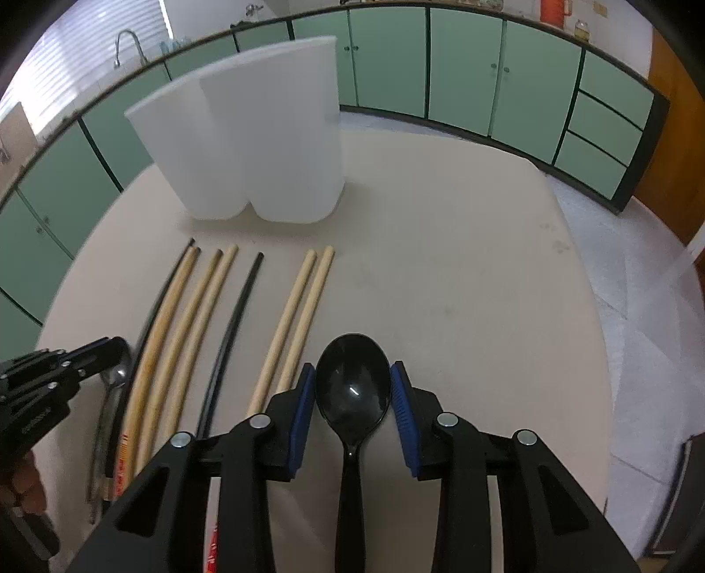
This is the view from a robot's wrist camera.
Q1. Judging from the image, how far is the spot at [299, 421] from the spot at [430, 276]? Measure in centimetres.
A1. Close to 11.3 cm.

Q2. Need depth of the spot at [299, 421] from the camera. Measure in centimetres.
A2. That's 8.5 cm.

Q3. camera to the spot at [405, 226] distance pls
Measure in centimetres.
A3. Roughly 18.2 cm from the viewpoint.

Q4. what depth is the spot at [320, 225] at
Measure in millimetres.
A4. Depth: 189 mm.

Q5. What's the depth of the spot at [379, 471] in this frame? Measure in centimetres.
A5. About 10.7 cm.

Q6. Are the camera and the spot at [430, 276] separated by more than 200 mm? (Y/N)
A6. N

